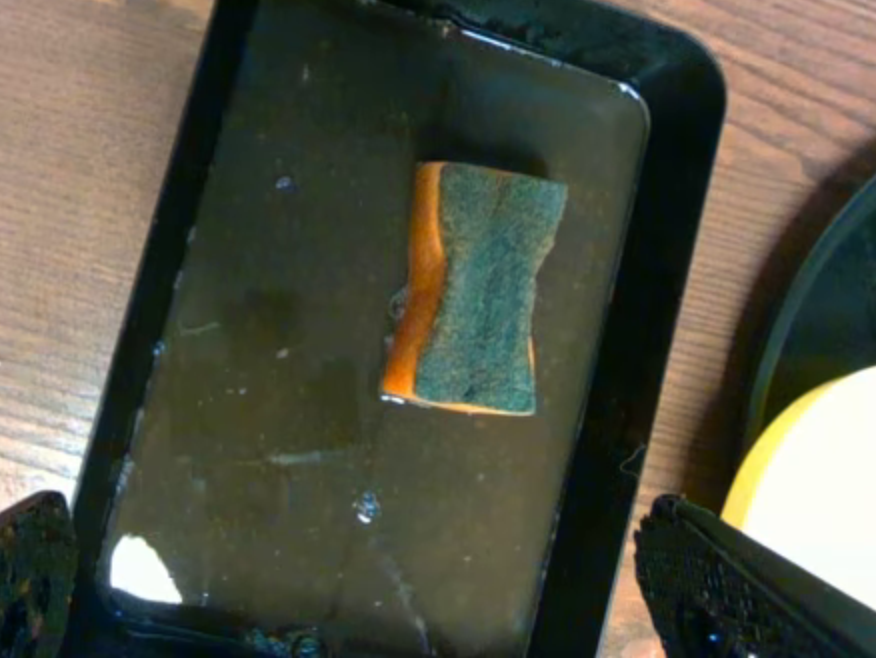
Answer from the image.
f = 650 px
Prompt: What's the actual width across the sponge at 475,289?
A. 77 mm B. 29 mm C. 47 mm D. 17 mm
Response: C

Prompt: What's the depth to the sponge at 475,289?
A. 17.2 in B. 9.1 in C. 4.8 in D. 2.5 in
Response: B

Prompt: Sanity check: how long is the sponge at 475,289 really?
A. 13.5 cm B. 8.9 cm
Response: B

